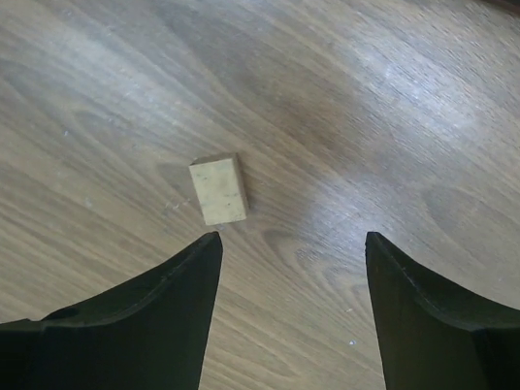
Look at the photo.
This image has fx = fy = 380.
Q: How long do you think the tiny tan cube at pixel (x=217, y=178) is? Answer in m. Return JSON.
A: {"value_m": 0.034}
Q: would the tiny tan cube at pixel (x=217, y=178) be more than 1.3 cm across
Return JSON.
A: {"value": true}
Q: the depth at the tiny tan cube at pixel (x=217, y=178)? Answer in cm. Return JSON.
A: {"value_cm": 18.5}
